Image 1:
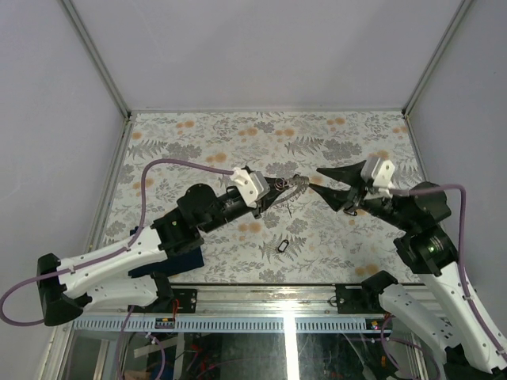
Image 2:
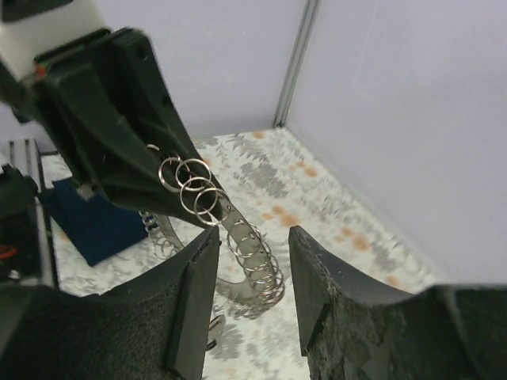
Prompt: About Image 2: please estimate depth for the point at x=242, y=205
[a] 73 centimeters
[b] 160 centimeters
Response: [a]

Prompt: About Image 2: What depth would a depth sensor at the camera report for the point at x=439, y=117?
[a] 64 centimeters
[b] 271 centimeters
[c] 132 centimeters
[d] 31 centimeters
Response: [a]

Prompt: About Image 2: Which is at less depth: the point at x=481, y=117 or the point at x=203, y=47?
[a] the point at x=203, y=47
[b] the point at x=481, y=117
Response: [b]

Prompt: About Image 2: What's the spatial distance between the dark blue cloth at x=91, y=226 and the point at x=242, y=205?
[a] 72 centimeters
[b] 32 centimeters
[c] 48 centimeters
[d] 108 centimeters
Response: [b]

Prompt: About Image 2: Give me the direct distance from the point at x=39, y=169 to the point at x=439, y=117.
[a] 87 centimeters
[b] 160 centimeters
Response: [a]

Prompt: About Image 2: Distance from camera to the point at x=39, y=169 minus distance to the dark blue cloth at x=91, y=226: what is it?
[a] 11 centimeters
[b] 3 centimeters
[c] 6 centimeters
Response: [a]

